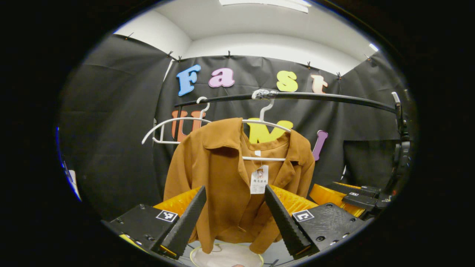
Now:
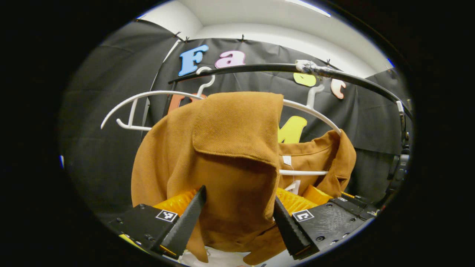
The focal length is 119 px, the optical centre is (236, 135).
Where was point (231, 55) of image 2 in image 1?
[221, 72]
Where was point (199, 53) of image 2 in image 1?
[193, 73]
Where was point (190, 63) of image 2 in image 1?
[187, 83]
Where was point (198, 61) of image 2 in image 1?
[193, 81]
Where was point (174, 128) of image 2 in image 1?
[194, 140]
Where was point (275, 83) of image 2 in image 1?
hidden
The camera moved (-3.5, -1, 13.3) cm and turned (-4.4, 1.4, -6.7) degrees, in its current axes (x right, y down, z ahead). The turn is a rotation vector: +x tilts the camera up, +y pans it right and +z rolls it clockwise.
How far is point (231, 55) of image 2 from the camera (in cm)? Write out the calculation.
In image 1: (221, 72)
Lens distortion: too large to triangulate
Depth by eye ≈ 68.3 cm
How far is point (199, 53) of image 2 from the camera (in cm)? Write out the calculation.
In image 1: (193, 73)
Lens distortion: too large to triangulate
Depth by eye ≈ 68.8 cm
